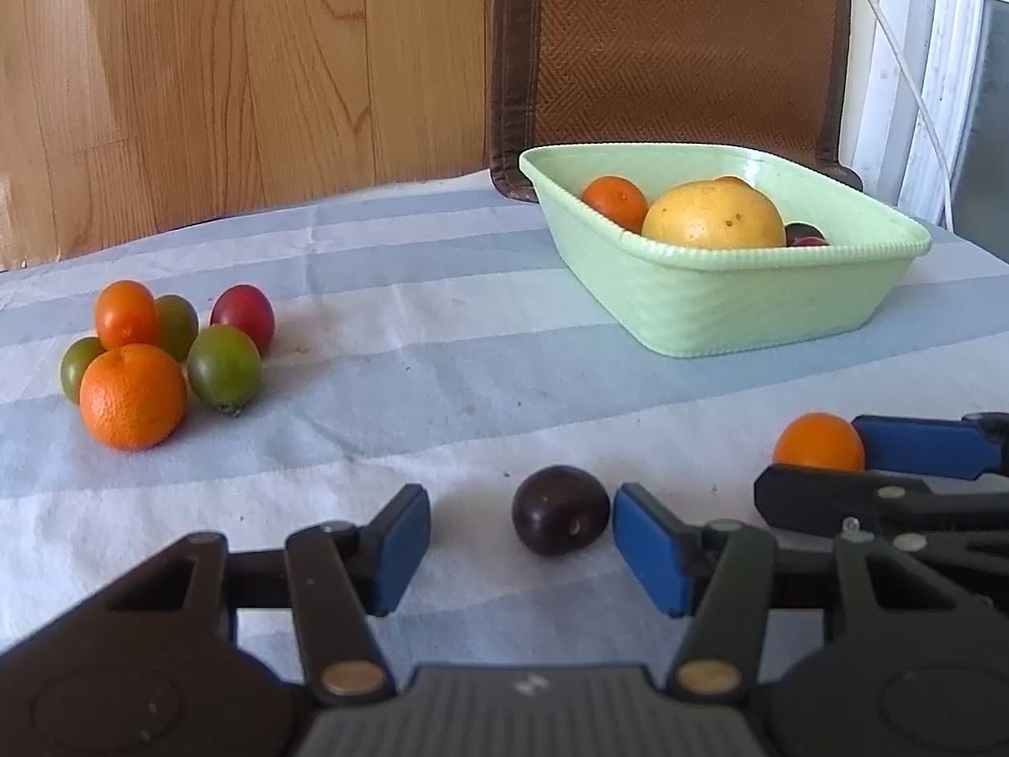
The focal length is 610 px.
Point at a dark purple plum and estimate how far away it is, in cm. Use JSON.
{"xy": [561, 511], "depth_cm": 14.8}
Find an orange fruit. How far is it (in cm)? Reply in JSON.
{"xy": [819, 441], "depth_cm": 16.7}
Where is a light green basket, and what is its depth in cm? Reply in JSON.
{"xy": [742, 296], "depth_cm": 21.7}
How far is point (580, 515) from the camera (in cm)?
14.9
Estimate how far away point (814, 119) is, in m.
0.54
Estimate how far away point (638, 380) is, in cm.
22.9
